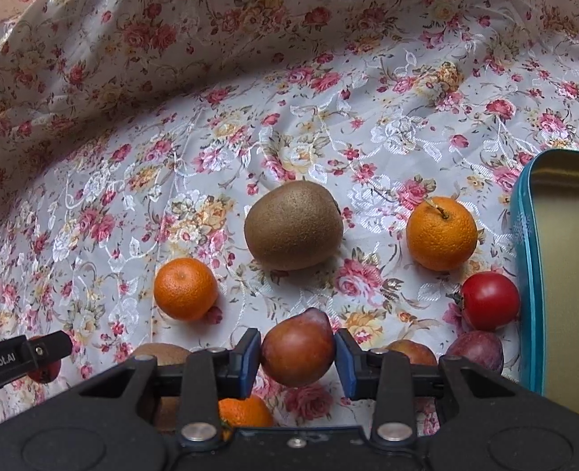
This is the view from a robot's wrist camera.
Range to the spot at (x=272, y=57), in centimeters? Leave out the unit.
31.5
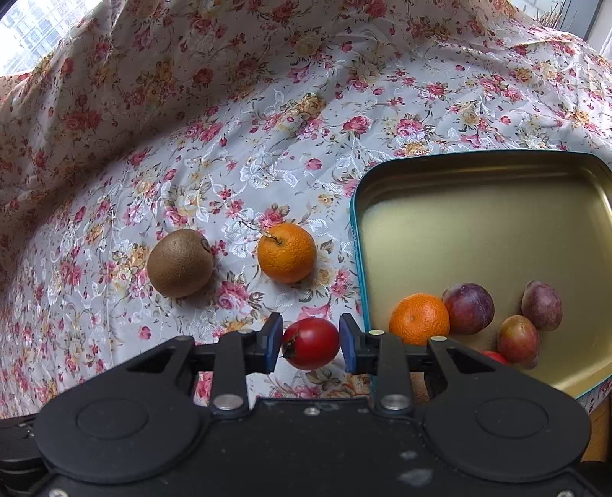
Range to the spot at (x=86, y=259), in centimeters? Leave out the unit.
25.7
